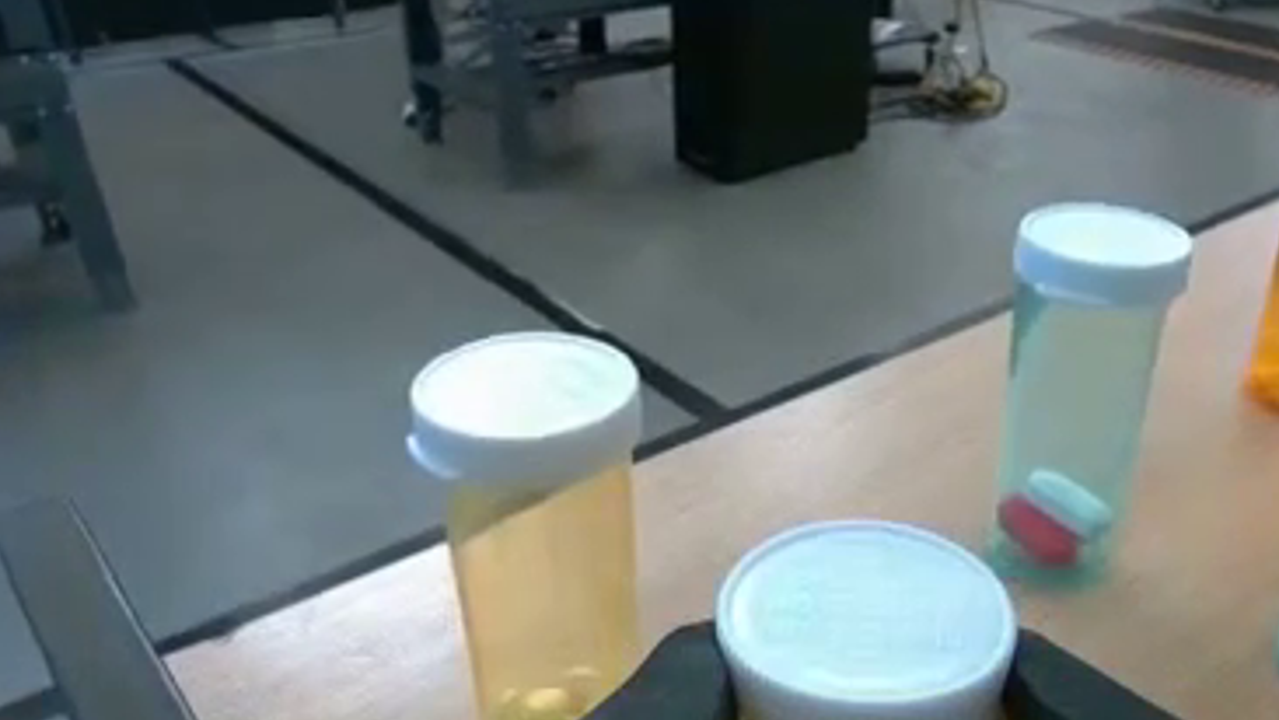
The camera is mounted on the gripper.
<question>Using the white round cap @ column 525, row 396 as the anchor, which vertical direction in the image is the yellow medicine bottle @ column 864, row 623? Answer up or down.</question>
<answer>Down.</answer>
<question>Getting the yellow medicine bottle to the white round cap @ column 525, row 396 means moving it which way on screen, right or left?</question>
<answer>Left.</answer>
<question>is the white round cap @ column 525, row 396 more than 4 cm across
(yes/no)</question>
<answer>No.</answer>
